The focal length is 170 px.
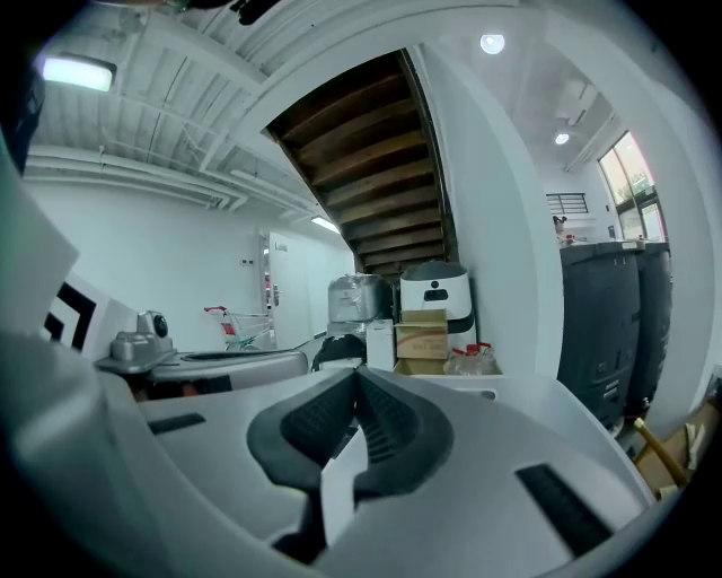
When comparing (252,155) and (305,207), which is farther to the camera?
(305,207)

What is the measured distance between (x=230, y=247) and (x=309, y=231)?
1757 mm

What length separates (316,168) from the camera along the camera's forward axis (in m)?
1.546

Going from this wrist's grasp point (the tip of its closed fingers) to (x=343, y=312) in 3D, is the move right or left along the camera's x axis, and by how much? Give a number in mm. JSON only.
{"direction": "left", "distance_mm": 139}

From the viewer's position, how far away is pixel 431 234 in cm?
195.0

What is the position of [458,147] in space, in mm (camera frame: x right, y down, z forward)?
(660, -917, 855)

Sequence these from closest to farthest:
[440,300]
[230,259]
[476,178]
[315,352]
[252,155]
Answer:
[476,178] → [440,300] → [252,155] → [230,259] → [315,352]

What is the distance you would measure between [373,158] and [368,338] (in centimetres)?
147.5

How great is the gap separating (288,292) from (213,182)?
6.353ft

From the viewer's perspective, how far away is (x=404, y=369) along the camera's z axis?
1013mm

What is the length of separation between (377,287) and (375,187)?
978 millimetres

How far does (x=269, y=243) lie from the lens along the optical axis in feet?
7.999

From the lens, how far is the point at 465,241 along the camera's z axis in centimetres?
145.5

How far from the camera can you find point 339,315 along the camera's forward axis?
5.051 feet

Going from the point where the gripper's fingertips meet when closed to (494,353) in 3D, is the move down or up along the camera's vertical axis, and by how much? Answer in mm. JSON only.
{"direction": "down", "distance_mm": 324}

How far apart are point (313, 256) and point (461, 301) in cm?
307.1

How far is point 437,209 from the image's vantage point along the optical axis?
168.8 cm

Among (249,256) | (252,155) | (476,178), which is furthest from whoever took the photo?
(249,256)

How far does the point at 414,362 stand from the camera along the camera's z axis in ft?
3.242

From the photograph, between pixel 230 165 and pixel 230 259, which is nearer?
pixel 230 165

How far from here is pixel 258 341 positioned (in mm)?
2199

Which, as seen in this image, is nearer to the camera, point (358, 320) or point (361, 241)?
point (358, 320)

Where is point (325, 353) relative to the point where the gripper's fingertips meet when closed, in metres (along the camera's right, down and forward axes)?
(-0.234, 0.435, 1.033)

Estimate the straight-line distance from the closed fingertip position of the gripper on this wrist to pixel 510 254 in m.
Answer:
0.738

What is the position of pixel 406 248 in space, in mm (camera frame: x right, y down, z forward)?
(651, -497, 2282)

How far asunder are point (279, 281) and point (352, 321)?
1.703 metres

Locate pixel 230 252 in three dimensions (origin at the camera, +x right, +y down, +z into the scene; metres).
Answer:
(-1.779, -0.448, 2.003)
